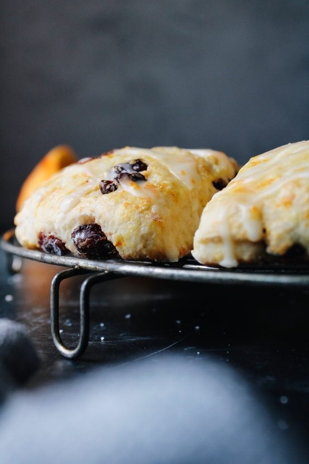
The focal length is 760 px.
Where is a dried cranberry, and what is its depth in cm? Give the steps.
Location: (93, 242)
Edge pixels: (74, 229), (115, 256)
Apparent size = sqrt((115 - 74)^2 + (256 - 229)^2) = 49 px
Actual size ≈ 1.7 cm
Depth = focal length * actual size / apparent size = 760 * 1.7 / 49 = 26.4 cm
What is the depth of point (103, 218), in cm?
26.5
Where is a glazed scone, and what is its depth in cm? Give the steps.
Location: (126, 204)
Edge pixels: (16, 230), (233, 176)
Apparent size = sqrt((233 - 16)^2 + (230 - 176)^2) = 224 px
Actual size ≈ 8.2 cm
Depth = focal length * actual size / apparent size = 760 * 8.2 / 224 = 27.8 cm
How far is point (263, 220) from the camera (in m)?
0.229
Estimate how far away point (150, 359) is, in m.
0.255
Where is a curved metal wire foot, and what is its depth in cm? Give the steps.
Location: (82, 309)
Edge pixels: (64, 356), (82, 270)
Apparent size = sqrt((82 - 64)^2 + (356 - 270)^2) = 88 px
Actual size ≈ 3.0 cm
Depth = focal length * actual size / apparent size = 760 * 3.0 / 88 = 25.9 cm
